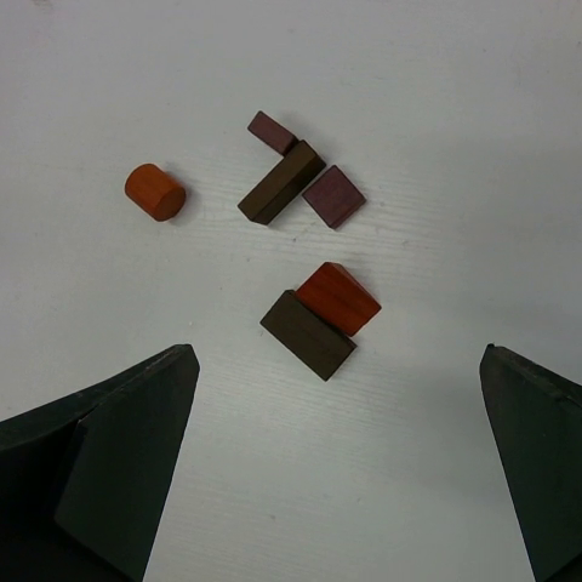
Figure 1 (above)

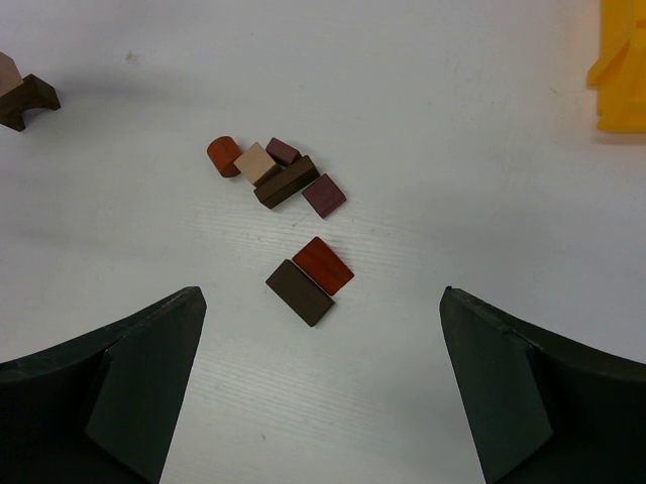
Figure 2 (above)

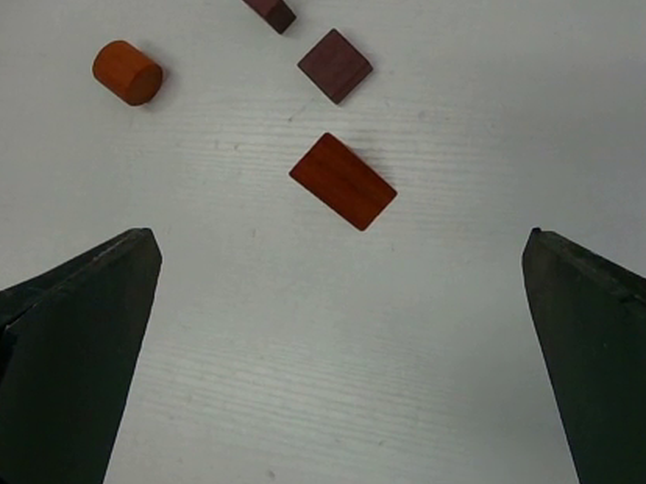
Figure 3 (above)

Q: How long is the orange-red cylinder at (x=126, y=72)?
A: 0.040 metres.
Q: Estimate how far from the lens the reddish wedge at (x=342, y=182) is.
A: 0.319 metres.
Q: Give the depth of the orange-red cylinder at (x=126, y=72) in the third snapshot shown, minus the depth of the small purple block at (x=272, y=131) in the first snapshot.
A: 0.052 metres.
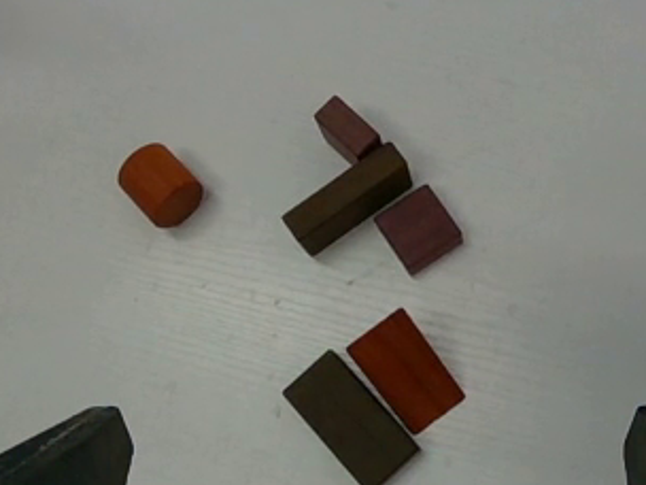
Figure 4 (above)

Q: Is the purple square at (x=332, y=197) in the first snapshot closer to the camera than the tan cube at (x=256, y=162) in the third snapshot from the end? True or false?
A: True.
